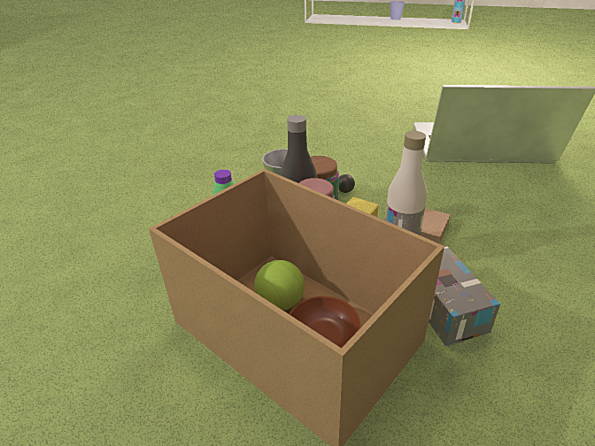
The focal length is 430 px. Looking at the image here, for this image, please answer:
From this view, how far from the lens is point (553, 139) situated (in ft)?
3.129

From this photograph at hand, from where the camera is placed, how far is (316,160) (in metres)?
0.822

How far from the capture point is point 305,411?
48.8 centimetres

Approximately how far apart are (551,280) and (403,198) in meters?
0.292

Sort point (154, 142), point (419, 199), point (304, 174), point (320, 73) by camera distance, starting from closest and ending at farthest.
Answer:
point (419, 199), point (304, 174), point (154, 142), point (320, 73)

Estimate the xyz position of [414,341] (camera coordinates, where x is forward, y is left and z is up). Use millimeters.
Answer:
(557, -154, -155)

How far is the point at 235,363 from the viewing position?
56.3 cm

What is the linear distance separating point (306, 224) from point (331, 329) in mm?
158

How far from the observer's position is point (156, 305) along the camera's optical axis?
2.212 ft

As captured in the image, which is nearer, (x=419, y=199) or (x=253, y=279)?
(x=419, y=199)

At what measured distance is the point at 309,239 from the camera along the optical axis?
660 mm

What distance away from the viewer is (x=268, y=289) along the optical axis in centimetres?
60.9

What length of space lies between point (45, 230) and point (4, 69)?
123.6 centimetres

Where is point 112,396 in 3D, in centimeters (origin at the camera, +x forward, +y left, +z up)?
(55.1, 22.8, -21.5)

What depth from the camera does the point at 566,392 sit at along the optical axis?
52.3 cm

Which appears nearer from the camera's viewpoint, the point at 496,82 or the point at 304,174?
the point at 304,174

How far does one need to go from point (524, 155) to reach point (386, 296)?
629mm

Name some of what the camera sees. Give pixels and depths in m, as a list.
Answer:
- bottle [408,187]: 0.633 m
- bowl [328,318]: 0.628 m
- ball [346,183]: 0.897 m
- laptop [504,123]: 0.932 m
